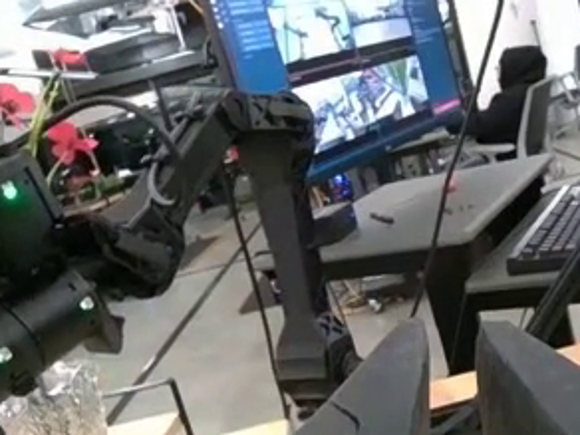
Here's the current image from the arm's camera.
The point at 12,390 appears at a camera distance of 39.9 centimetres.
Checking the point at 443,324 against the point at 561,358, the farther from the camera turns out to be the point at 443,324.
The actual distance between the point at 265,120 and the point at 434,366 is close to 58.9 centimetres.
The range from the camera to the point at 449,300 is 99.1 centimetres.
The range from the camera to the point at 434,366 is 103.6 centimetres.
